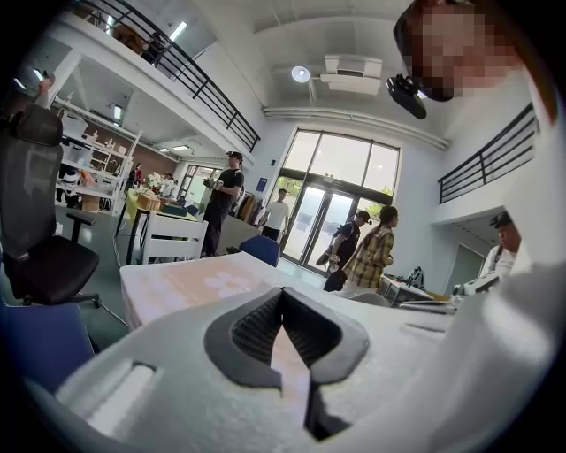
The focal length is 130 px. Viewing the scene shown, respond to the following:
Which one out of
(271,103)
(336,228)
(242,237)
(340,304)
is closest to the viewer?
(340,304)

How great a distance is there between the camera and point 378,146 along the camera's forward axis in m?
3.351

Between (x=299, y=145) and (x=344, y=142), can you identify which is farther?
(x=299, y=145)

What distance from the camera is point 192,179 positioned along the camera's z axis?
5547mm

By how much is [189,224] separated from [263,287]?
0.568 m

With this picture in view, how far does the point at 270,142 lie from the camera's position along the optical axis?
4330mm

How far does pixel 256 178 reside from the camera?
14.047ft

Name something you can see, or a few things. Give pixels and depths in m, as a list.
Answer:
- small blue sign (262, 184): 4.176 m

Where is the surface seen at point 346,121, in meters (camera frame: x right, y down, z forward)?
(2.034, -3.236, 3.403)

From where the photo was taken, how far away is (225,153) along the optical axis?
3581mm

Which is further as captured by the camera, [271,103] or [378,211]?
[271,103]

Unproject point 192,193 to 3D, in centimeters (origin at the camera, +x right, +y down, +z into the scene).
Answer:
(-411.1, -136.8, 536.9)

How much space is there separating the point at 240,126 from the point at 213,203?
3371 millimetres

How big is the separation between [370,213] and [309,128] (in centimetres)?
354.6

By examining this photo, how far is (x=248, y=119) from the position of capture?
3758 mm

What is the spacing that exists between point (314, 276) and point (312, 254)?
623 mm

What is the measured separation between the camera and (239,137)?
3.762 meters

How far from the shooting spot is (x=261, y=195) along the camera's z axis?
13.503ft
